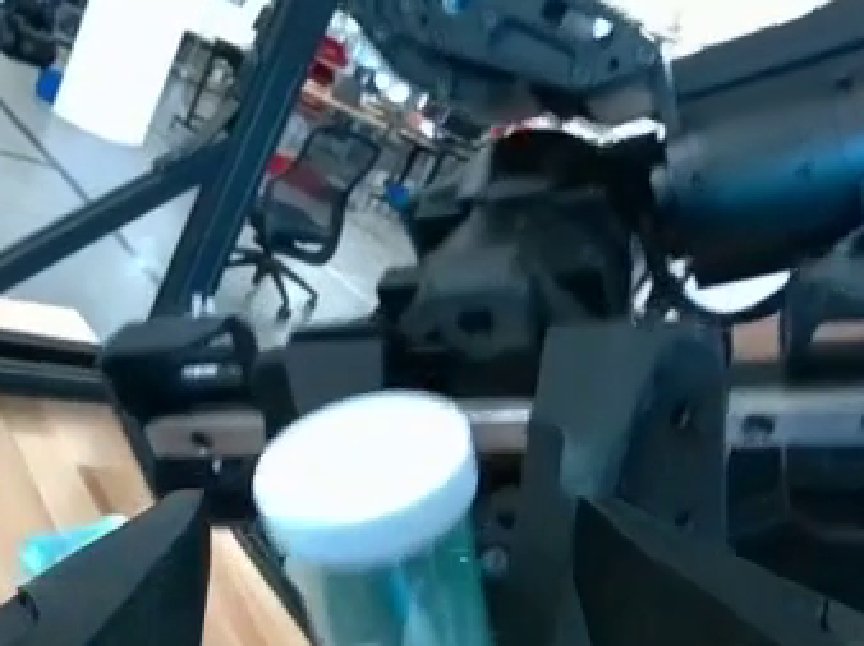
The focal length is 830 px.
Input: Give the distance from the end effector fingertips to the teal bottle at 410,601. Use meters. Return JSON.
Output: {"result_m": 0.012}
